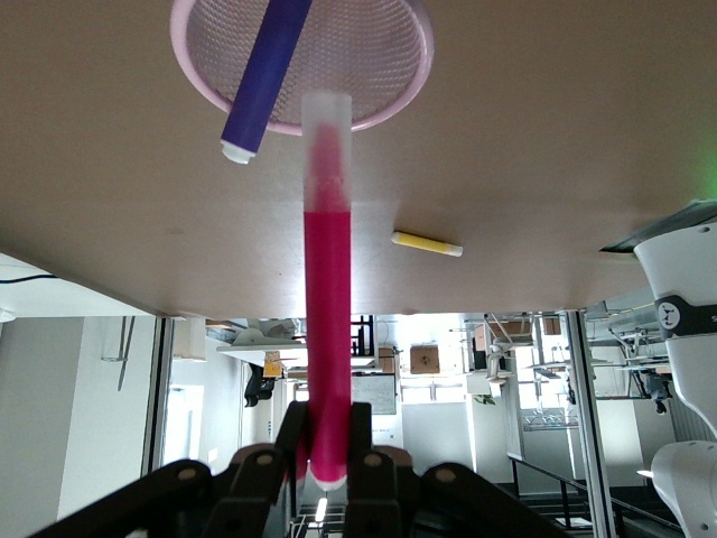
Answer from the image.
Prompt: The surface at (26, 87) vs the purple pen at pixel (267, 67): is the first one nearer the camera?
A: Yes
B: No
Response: B: No

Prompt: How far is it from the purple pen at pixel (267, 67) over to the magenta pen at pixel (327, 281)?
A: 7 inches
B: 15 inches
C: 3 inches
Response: C: 3 inches

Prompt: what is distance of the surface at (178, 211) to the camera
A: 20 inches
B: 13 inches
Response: A: 20 inches

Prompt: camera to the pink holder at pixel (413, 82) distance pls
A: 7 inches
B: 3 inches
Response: A: 7 inches

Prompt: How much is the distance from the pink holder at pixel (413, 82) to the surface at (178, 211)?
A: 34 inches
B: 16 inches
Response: B: 16 inches

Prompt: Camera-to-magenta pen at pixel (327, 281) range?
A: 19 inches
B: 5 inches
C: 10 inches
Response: B: 5 inches

